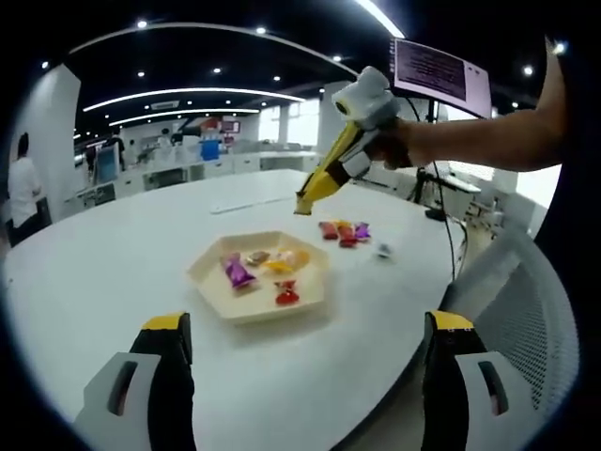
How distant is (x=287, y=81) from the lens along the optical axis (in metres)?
4.179

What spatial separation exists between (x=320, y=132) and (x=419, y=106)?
2.607m

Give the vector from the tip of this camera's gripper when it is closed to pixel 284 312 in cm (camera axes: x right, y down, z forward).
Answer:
(-2.4, 4.6, 9.4)

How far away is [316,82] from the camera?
4.110m

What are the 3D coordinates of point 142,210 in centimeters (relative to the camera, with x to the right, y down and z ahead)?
(-60.6, -6.9, 54.2)

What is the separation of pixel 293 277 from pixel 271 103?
6773 millimetres

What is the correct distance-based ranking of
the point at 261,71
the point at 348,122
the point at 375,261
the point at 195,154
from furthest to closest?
the point at 261,71
the point at 195,154
the point at 375,261
the point at 348,122

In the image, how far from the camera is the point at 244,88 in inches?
171.75

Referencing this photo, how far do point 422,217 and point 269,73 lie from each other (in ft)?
16.364

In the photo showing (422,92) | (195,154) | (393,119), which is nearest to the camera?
(393,119)

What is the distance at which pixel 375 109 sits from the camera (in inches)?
7.93

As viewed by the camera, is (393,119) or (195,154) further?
(195,154)

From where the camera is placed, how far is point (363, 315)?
0.795 feet

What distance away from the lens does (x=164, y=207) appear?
1.915 feet

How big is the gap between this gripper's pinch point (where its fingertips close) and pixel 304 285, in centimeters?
16.8

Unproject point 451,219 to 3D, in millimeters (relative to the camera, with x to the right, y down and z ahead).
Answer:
(586, -42, 652)

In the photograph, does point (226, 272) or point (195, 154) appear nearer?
point (226, 272)

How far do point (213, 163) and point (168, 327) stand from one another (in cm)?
248.9

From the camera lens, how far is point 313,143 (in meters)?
5.211

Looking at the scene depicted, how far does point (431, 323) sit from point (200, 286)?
287 mm

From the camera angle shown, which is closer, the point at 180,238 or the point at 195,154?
the point at 180,238

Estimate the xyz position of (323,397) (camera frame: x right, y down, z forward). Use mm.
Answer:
(16, 159, 137)

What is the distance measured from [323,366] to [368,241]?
0.320 meters

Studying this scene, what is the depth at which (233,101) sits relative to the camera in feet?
17.470

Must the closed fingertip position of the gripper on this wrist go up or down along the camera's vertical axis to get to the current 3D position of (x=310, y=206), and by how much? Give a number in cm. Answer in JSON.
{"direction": "up", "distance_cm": 8.1}

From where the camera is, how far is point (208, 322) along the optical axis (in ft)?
0.682

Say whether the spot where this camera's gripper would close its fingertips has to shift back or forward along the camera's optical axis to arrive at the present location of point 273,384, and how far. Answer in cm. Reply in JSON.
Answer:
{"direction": "forward", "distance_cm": 2.4}
